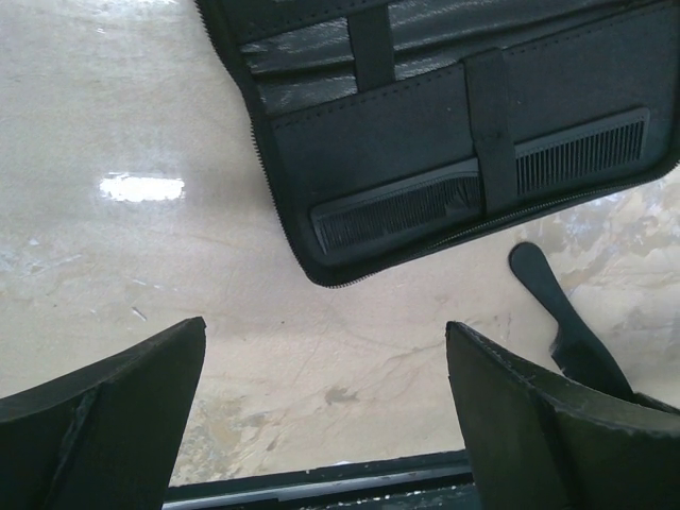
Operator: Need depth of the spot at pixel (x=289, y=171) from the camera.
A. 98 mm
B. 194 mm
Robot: B
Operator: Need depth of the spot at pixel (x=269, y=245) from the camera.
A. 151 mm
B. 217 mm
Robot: B
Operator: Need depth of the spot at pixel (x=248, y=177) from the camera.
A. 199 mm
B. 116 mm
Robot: A
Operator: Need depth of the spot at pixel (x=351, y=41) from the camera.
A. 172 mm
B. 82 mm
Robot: A
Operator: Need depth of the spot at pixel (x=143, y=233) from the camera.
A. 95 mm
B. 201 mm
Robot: B
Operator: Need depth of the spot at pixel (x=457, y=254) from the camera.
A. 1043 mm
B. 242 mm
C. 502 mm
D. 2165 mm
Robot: B
